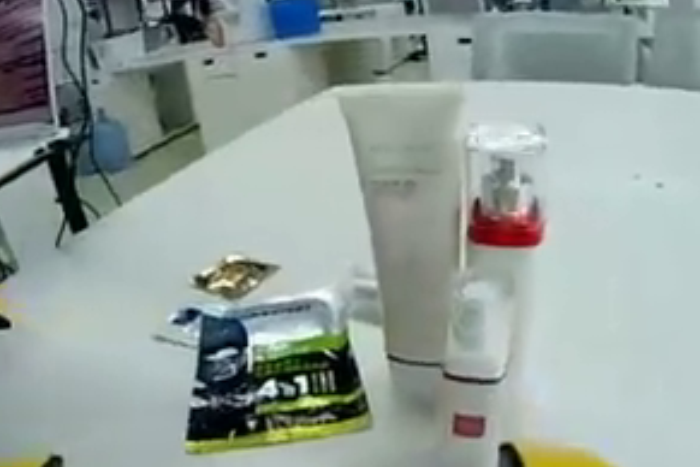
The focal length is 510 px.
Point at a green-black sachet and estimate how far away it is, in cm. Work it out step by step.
Location: (275, 371)
Opposite edges: (193, 381), (355, 362)
Size in the image = √((355 - 193)² + (381 - 362)²) = 163 px
Actual size ≈ 11.6 cm
Distance = focal length · actual size / size in the image = 510 · 11.6 / 163 = 36.3 cm
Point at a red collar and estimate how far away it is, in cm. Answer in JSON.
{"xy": [503, 232], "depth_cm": 21.4}
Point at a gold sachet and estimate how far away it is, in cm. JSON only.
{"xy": [232, 278], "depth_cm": 47.9}
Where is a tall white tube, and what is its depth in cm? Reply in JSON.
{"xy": [405, 227], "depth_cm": 24.8}
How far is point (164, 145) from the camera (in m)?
3.93
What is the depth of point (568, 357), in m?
0.29
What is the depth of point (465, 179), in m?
0.23
